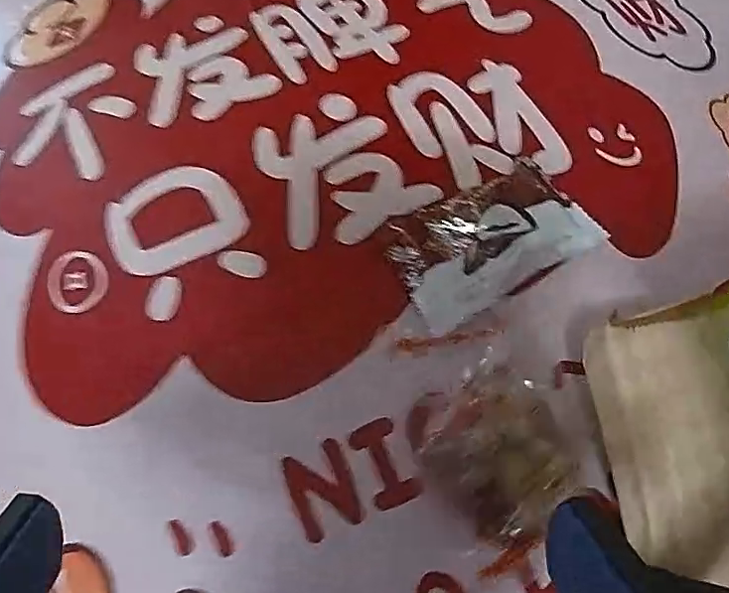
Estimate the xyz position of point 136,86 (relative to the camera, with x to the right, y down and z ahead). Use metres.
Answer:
(-0.114, -0.109, 0.285)

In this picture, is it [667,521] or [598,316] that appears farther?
[598,316]

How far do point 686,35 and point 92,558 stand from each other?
1.315 ft

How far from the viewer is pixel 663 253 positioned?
24.0 cm

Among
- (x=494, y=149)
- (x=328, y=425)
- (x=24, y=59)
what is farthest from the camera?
(x=24, y=59)

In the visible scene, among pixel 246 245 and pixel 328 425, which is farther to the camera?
pixel 246 245

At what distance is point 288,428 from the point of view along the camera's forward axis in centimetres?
21.0

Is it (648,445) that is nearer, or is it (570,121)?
(648,445)

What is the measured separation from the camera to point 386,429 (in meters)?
0.210

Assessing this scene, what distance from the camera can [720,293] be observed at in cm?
22.3

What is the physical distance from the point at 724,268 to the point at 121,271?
0.260 meters

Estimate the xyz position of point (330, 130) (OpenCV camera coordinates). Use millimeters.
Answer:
(-14, -74, 268)

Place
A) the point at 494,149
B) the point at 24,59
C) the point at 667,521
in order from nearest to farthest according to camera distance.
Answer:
the point at 667,521, the point at 494,149, the point at 24,59

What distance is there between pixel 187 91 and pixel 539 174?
171 millimetres

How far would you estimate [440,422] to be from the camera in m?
0.210

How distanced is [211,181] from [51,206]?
0.078 metres

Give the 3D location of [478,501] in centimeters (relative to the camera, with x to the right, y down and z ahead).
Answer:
(4.0, 6.9, 19.8)

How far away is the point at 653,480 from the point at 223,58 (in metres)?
0.269

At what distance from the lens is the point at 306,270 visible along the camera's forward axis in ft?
0.776

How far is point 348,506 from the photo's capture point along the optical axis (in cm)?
19.8

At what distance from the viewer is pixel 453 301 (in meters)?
0.223

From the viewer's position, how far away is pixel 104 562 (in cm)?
18.7

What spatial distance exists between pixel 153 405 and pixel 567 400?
0.500 ft
